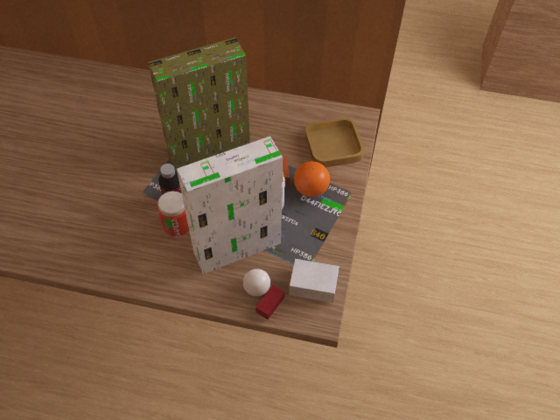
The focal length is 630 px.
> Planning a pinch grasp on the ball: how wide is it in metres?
0.05 meters
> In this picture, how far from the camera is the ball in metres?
1.27 meters
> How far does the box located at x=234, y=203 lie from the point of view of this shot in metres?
1.17 meters
